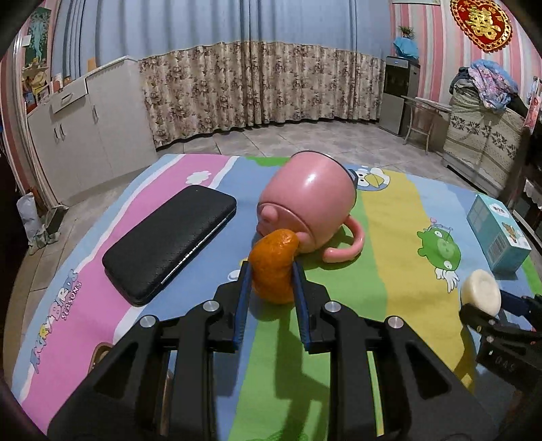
Camera distance of the orange peel at 273,268? Use a full sentence. In camera coordinates, the orange peel at 273,268 has a depth of 0.111 metres.
How far off is the surface at 120,137 from the tipped pink mug at 310,212? Use a full sentence. The surface at 120,137 lies at a distance from the tipped pink mug at 310,212 of about 1.561 metres.
At what distance from the camera does the surface at 273,263 appear? Use a full sentence. The scene depth at the surface at 273,263 is 0.111 metres.
For this image, determine the depth of the tipped pink mug at 310,212. Use a full sentence. The tipped pink mug at 310,212 has a depth from the camera of 0.151 metres.
depth of the counter at 390,271
Use a full sentence. The camera is separated from the counter at 390,271 by 0.162 metres.
